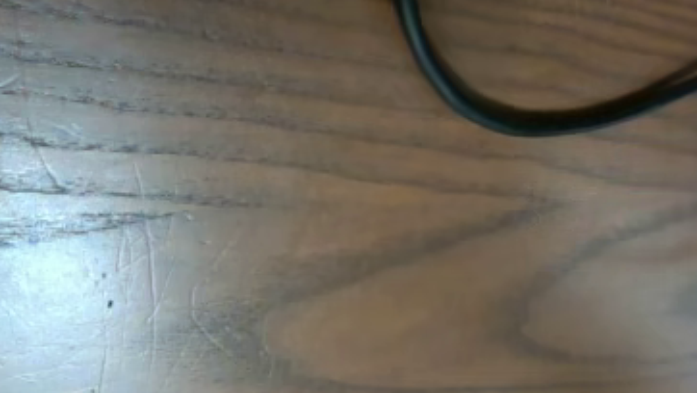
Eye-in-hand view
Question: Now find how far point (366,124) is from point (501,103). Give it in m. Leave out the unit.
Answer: 0.038

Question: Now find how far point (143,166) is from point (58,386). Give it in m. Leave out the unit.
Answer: 0.060

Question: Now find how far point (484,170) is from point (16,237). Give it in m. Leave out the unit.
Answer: 0.115

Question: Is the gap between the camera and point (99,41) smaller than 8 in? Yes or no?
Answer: yes

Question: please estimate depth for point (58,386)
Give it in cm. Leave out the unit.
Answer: 14.0

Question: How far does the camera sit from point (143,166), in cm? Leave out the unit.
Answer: 12.4

